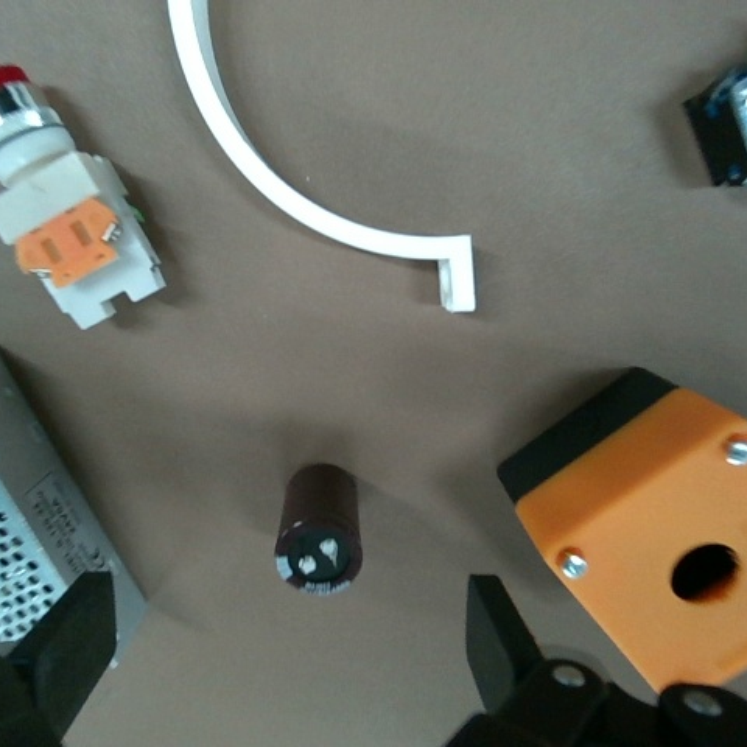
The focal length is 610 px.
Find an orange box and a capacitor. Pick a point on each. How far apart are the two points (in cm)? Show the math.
Orange box: pixel (676, 545), depth ≈ 18.2 cm
Capacitor: pixel (319, 529), depth ≈ 19.9 cm
Gap in the image plane ≈ 10.8 cm
Depth gap = 19.9 - 18.2 = 1.7 cm
Total distance = √(gap in the image plane² + depth gap²) = √(10.8² + 1.7²) = 10.9 cm
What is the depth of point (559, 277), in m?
0.22
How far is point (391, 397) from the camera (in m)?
0.24
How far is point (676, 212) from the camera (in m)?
0.21
